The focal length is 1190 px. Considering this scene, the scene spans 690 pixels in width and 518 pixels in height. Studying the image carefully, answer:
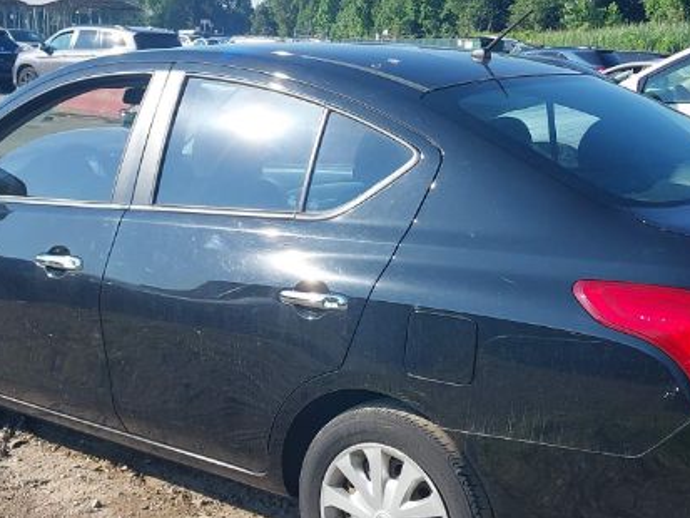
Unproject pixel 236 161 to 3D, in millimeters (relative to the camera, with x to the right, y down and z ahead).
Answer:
(-374, -335, 4118)

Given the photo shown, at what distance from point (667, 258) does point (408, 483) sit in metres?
1.00

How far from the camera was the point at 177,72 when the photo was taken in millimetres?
4376

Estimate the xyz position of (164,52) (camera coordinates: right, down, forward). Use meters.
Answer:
(-0.68, -0.78, 4.54)

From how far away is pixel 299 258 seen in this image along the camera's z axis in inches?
148

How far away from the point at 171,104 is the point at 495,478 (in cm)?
189

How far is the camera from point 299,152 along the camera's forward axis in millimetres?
3957

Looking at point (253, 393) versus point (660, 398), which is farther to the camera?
point (253, 393)

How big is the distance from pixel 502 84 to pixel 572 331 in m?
1.22

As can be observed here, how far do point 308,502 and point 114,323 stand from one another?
1.01 m

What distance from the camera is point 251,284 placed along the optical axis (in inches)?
151

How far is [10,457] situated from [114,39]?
2276 cm

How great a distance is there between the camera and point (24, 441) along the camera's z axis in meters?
5.27

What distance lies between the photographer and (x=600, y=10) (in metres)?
69.3

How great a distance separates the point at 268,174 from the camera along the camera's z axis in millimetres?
4017

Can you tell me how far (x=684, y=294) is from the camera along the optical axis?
308 cm

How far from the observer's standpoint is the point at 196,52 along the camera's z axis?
14.6ft

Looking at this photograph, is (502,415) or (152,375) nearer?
(502,415)

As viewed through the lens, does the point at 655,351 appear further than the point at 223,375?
No

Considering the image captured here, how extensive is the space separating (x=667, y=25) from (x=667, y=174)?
46.9 m

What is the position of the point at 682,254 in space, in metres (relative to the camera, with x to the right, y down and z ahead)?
(0.89, -0.01, 3.17)
